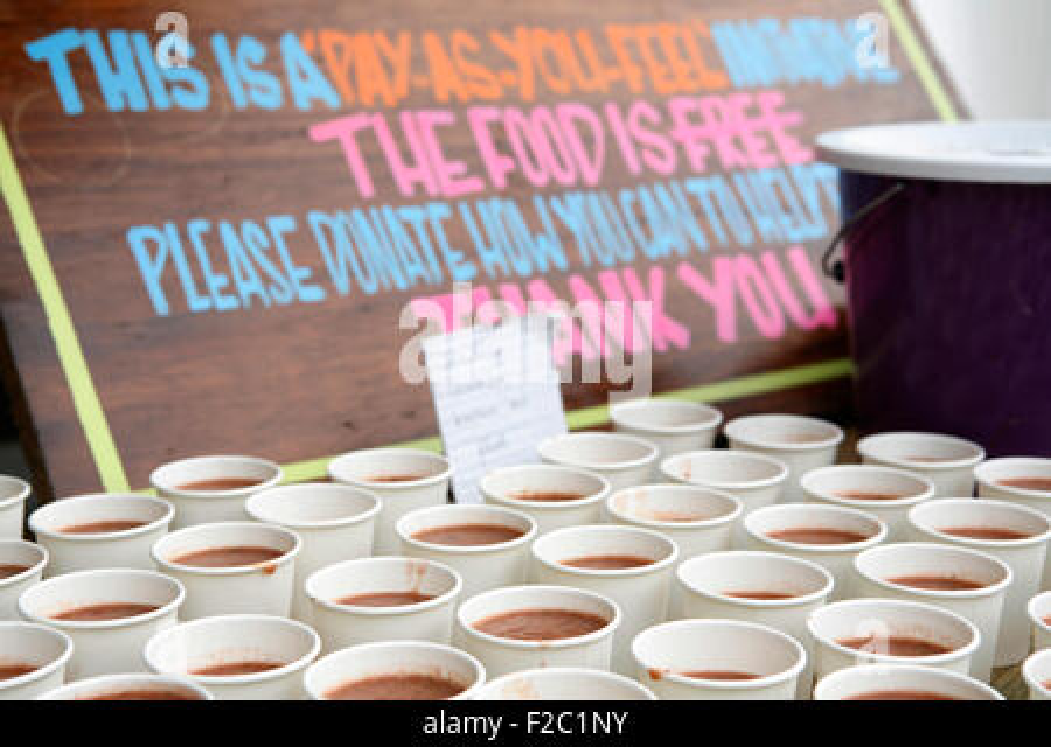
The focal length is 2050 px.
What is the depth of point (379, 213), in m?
1.34
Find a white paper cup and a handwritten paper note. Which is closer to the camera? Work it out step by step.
White paper cup: at (900, 682), depth ≈ 94.5 cm
Handwritten paper note: at (493, 398), depth ≈ 129.5 cm
Comparison: 94.5 < 129.5
Answer: white paper cup
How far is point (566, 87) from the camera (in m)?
1.45
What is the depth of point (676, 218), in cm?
147.1
